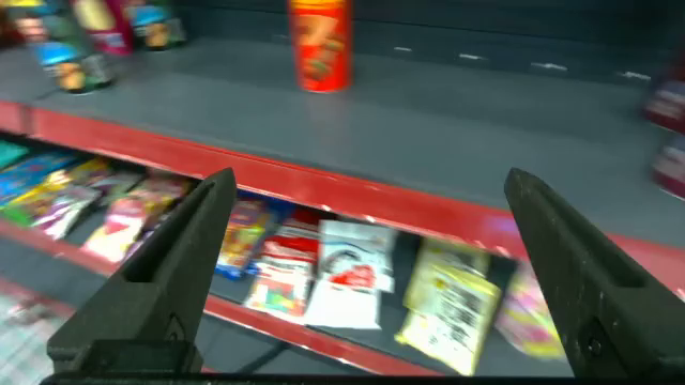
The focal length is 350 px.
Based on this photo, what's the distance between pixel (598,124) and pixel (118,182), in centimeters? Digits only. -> 108.7
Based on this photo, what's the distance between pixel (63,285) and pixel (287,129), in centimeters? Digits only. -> 121.0
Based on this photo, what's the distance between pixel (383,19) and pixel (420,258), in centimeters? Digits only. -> 47.8
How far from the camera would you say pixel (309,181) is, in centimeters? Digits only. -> 37.0
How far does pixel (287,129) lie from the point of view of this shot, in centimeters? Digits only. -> 41.4
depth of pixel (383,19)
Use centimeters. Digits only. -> 54.0
